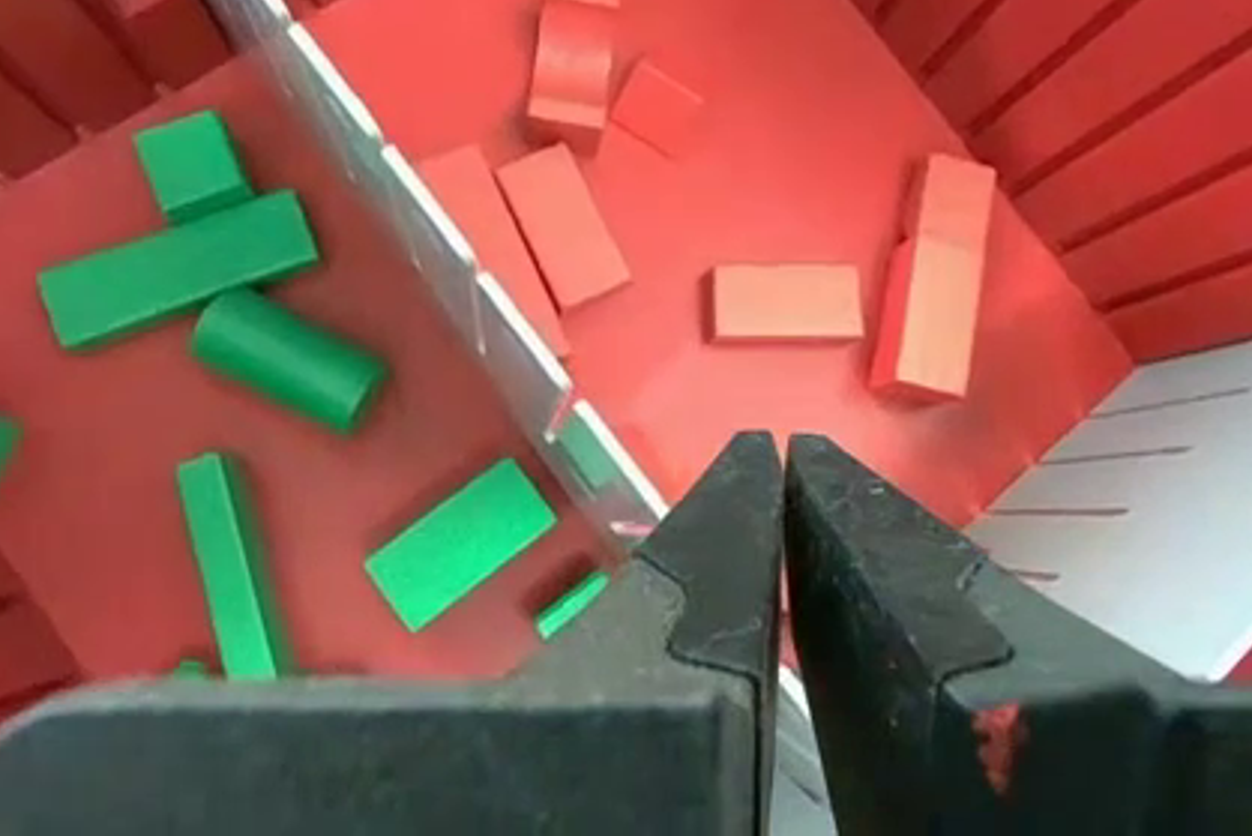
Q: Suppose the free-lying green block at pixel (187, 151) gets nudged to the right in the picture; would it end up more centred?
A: yes
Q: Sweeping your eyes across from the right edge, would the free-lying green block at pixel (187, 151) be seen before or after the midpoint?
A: after
